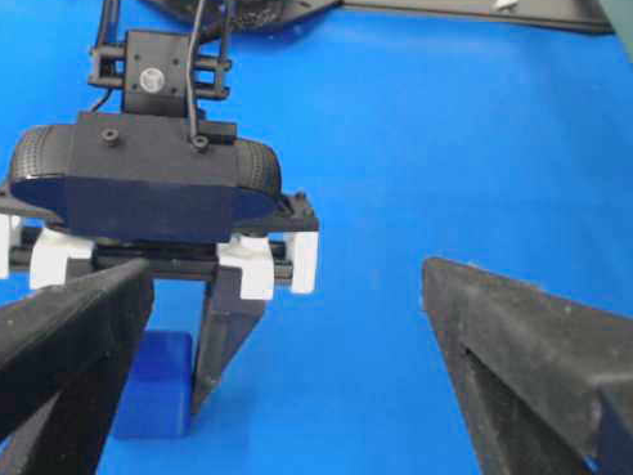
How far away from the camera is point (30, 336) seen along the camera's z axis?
4.12 inches

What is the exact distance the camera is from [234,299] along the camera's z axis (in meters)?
0.343

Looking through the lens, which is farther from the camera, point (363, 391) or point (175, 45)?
point (363, 391)

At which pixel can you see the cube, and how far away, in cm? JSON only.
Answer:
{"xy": [156, 382], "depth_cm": 38.0}

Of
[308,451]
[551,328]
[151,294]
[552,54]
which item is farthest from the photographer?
[552,54]

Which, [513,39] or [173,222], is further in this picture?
[513,39]

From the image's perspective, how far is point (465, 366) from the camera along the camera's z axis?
0.443 ft

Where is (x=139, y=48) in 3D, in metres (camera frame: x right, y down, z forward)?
(-0.068, -0.072, 0.319)

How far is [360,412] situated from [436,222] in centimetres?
17.0

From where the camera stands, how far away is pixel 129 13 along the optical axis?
0.701m

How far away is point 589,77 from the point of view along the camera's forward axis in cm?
71.8

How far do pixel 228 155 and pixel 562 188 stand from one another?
38.4 centimetres

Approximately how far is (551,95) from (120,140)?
49.1 centimetres

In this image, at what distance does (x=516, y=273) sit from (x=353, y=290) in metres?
0.111

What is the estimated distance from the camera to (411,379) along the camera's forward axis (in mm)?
472

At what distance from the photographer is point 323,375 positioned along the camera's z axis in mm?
464

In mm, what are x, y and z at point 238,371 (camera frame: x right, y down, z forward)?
(-42, 73, 456)

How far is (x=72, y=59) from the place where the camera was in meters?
0.647
